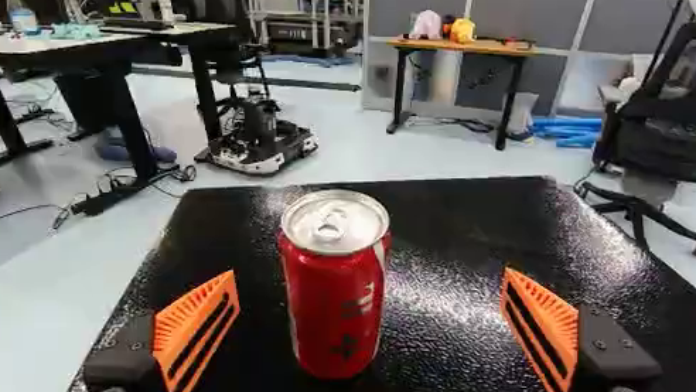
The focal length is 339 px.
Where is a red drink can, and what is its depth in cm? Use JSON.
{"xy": [334, 303], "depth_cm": 17.5}
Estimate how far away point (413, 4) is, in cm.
268.7
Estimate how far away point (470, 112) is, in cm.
298.3
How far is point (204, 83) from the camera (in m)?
2.095
